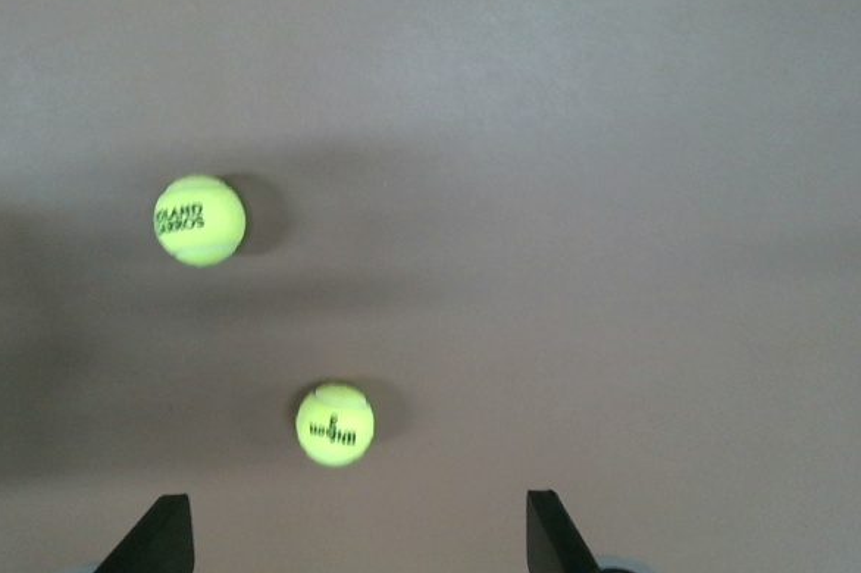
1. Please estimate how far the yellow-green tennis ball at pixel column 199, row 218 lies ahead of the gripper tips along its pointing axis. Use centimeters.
27 centimetres
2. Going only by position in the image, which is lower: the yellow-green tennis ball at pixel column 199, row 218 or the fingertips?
the fingertips
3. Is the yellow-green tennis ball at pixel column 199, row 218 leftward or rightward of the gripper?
left
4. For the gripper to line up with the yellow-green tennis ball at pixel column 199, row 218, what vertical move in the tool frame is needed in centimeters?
up by 9 centimetres
